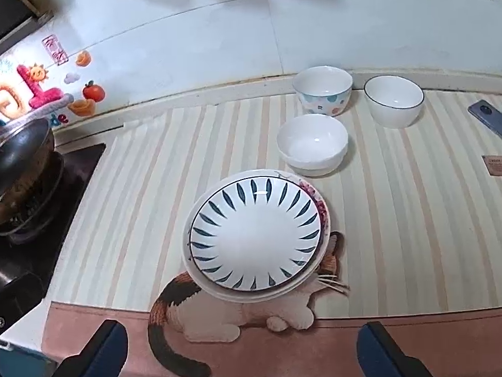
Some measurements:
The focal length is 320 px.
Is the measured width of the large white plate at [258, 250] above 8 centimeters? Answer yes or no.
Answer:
Yes
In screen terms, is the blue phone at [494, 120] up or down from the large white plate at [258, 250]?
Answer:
Up
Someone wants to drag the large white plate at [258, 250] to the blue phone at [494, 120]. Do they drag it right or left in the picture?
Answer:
Right
